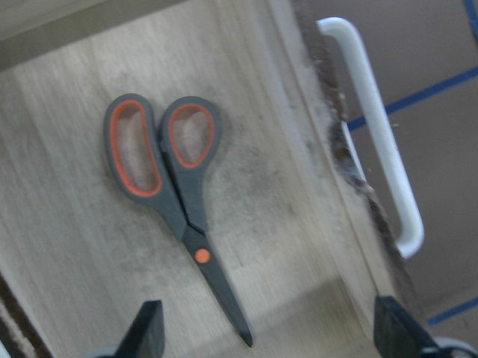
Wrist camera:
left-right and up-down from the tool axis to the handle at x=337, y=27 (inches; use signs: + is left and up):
-1.9, 5.8
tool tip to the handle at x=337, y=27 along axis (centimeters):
7.2
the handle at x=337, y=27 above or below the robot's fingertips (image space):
above
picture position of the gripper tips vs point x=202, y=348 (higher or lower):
higher
